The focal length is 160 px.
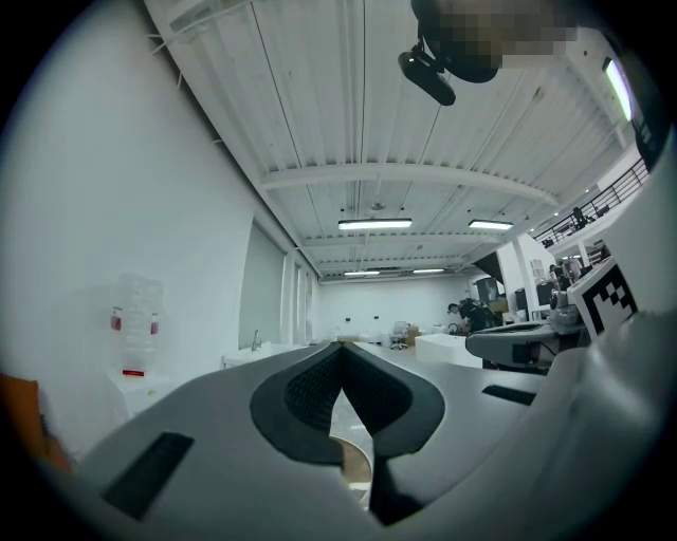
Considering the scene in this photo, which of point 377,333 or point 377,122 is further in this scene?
point 377,333

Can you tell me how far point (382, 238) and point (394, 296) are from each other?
8.194 ft

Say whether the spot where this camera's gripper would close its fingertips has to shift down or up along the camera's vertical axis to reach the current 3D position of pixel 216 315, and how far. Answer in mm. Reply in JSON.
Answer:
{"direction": "down", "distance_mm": 401}

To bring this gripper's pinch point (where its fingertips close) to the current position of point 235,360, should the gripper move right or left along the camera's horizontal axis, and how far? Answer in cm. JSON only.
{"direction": "left", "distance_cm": 94.4}

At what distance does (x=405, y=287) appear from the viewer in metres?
5.185

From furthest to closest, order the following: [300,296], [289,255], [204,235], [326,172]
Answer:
[300,296] > [289,255] > [326,172] > [204,235]

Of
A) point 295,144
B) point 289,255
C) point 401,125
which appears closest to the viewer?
point 401,125

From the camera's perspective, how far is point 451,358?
6.829 feet

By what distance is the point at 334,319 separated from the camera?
506.0 centimetres

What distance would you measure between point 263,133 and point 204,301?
5.594 feet

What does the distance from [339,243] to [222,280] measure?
8.359ft

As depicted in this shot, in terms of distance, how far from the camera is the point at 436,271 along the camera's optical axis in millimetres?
4877

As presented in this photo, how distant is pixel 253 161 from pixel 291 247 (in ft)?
6.698

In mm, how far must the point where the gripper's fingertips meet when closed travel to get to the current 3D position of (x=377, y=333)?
5368

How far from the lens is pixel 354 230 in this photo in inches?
129.99

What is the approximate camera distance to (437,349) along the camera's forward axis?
8.176ft

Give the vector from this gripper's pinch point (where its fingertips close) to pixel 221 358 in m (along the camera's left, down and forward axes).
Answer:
(1.099, 0.813, 1.025)

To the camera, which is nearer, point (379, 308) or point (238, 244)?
point (238, 244)

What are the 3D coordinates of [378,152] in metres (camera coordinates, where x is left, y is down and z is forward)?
(-0.437, -1.292, 1.564)

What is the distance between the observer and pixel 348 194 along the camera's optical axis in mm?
2251

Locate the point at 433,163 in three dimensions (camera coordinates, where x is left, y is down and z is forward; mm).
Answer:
(-1179, -1294, 1630)

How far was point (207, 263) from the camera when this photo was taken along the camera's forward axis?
1.138 metres

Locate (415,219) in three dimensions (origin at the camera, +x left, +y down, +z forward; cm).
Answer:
(-147.6, -90.5, 287.5)

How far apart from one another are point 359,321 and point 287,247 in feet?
10.890

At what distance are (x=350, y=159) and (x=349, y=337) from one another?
154.52 inches

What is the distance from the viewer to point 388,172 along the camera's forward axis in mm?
1636

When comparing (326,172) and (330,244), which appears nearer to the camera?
(326,172)
